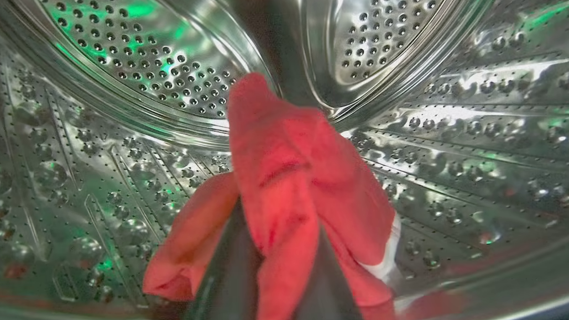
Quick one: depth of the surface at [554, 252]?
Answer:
About 14.4 centimetres from the camera.
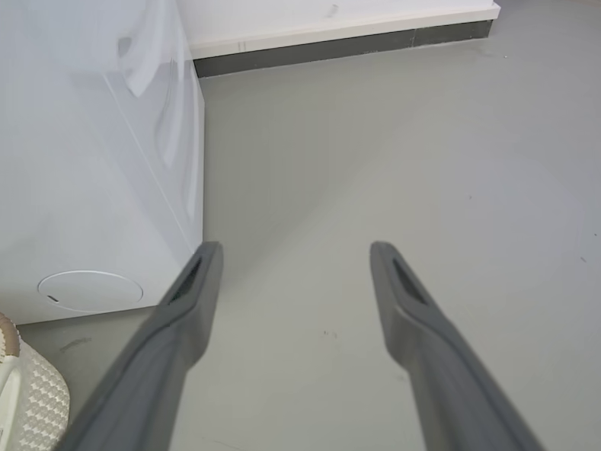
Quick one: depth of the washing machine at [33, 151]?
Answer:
About 27.2 centimetres from the camera.
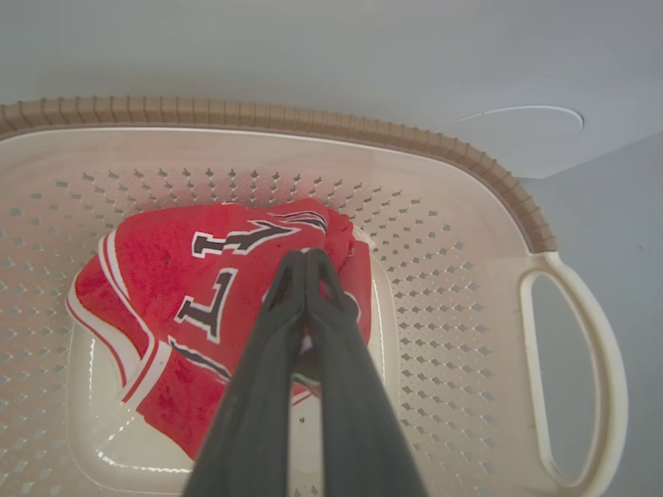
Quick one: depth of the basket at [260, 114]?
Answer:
About 16.3 centimetres from the camera.
